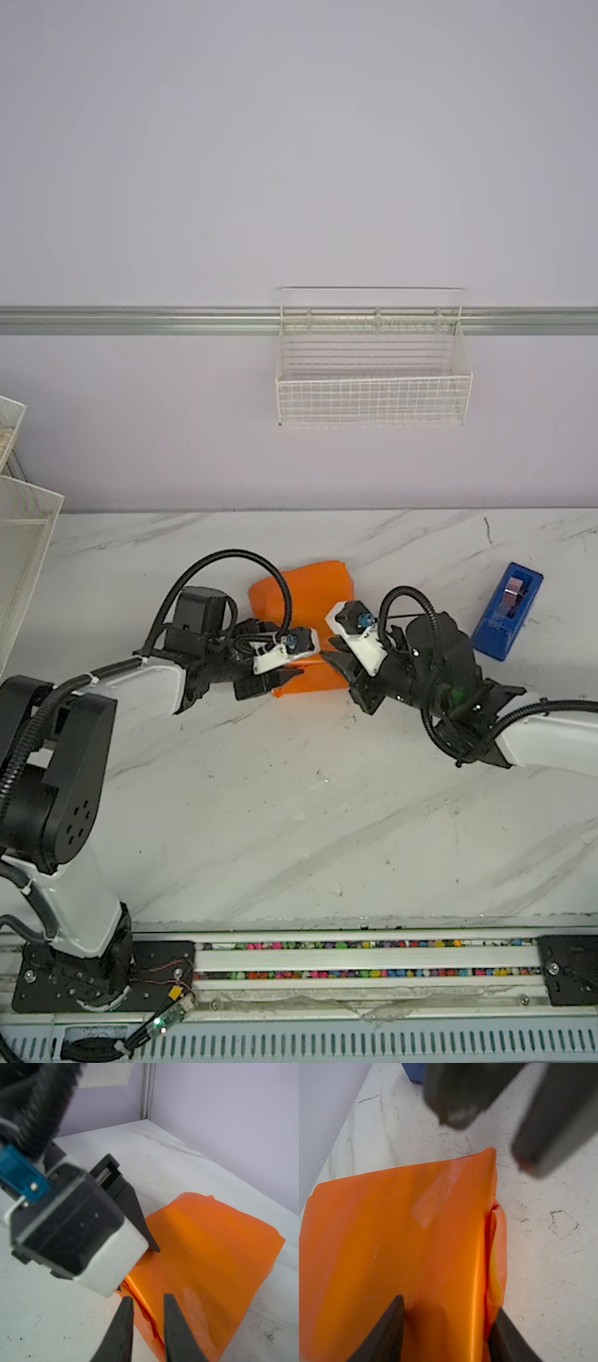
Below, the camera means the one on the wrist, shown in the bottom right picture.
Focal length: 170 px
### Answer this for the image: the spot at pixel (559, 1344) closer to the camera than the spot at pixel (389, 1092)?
Yes.

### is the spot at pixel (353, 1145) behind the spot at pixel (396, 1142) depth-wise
Yes.

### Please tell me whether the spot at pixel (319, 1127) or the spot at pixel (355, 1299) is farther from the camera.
The spot at pixel (319, 1127).

